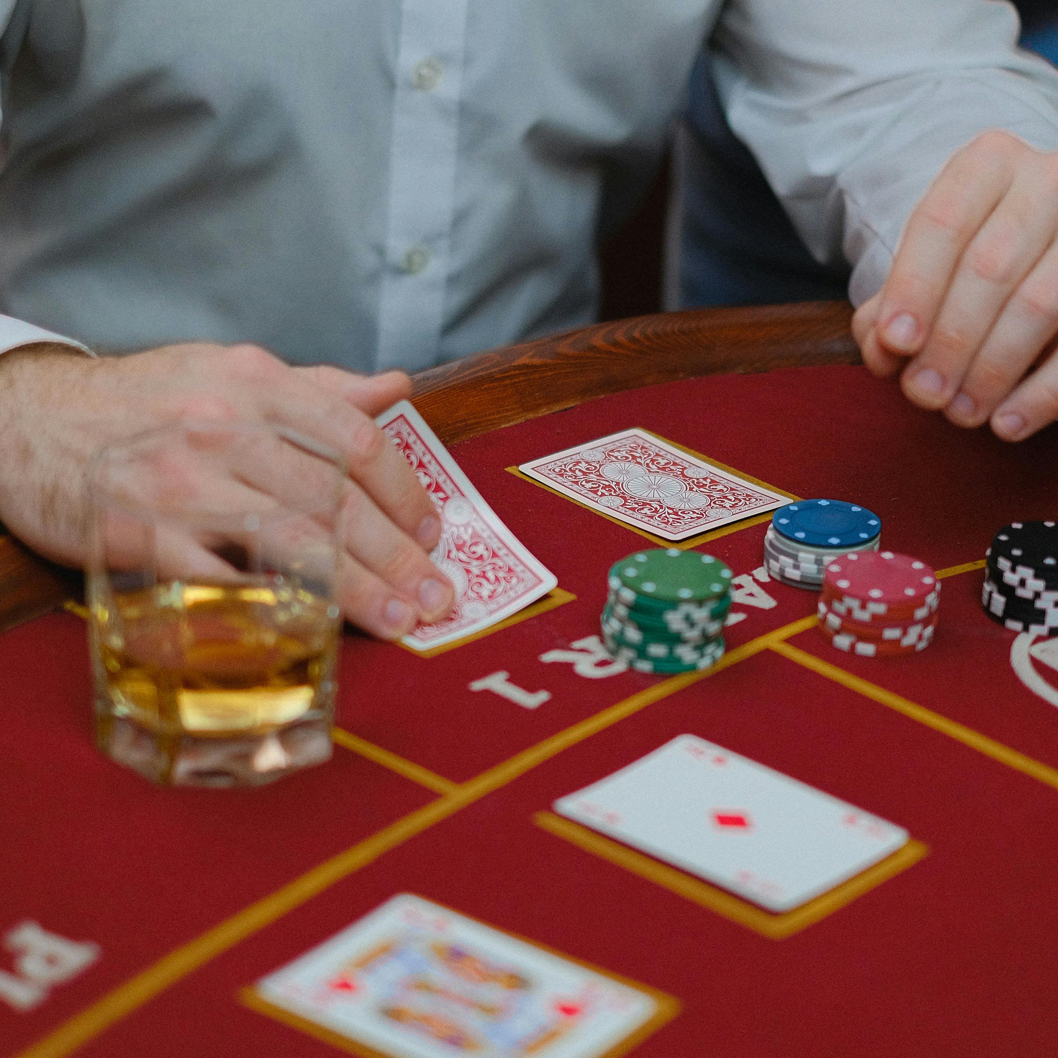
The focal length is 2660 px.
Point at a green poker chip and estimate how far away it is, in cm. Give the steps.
Position in the image: (671, 576)
Endpoints: (611, 574), (729, 576)
Size in the image = √((729 − 611)² + (576 − 574)²) = 118 px
True size ≈ 3.5 cm
Distance = focal length × true size ÷ size in the image = 2660 × 3.5 ÷ 118 = 78.9 cm
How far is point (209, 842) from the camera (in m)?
0.69
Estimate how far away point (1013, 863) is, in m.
0.70
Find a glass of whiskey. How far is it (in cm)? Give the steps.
Position in the image: (215, 601)
Endpoints: (211, 783), (219, 424)
Size in the image = √((219 − 211)² + (783 − 424)²) = 359 px
True size ≈ 9.9 cm
Distance = focal length × true size ÷ size in the image = 2660 × 9.9 ÷ 359 = 73.4 cm
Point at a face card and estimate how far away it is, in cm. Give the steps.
Position in the image: (460, 1001)
Endpoints: (268, 975), (631, 1034)
Size in the image = √((631 − 268)² + (1034 − 975)²) = 368 px
True size ≈ 8.9 cm
Distance = focal length × true size ÷ size in the image = 2660 × 8.9 ÷ 368 = 64.3 cm
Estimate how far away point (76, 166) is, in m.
1.11
